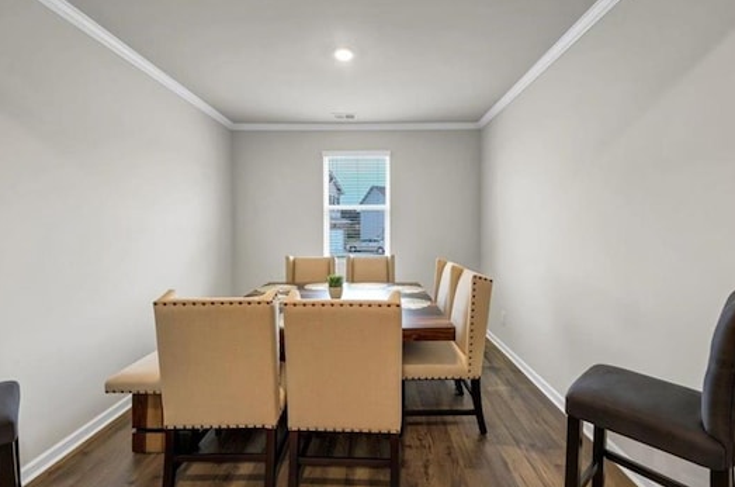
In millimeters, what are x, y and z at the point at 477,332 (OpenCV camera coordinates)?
(630, 507, 2338)

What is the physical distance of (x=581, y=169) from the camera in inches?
96.6

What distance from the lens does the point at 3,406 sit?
1469mm

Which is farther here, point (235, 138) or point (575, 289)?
point (235, 138)

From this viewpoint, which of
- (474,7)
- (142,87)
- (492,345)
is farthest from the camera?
(492,345)

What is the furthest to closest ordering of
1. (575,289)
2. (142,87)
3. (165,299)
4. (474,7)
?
1. (142,87)
2. (575,289)
3. (474,7)
4. (165,299)

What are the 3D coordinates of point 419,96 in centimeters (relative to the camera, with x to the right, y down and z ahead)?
(49, -138, 372)

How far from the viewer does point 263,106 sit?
4.07 meters

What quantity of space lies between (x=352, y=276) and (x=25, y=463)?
97.8 inches

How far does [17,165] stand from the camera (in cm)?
200

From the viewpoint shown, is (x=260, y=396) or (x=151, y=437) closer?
(x=260, y=396)

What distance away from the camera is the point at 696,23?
1.53 metres

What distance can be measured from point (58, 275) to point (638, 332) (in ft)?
9.90

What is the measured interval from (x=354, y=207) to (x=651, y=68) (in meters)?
3.49

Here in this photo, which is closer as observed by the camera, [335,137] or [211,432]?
[211,432]

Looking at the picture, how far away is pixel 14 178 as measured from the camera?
199 centimetres

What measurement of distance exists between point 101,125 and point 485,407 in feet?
10.2

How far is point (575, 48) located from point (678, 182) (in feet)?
4.09

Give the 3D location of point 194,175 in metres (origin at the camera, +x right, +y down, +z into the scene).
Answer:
(-1.65, -0.66, 3.90)

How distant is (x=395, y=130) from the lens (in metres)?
4.76

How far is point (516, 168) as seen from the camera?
3586 mm

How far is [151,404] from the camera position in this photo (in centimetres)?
233

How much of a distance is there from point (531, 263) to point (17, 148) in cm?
338
